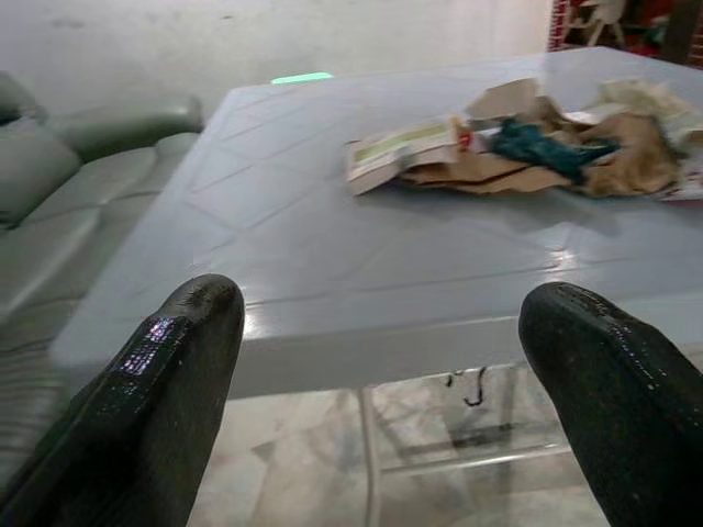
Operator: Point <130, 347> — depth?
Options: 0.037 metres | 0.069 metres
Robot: 0.069 metres
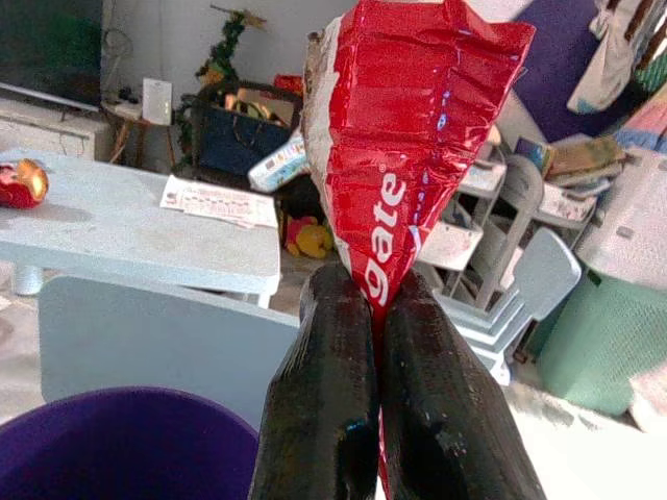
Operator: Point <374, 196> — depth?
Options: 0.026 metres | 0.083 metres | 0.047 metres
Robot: 0.083 metres
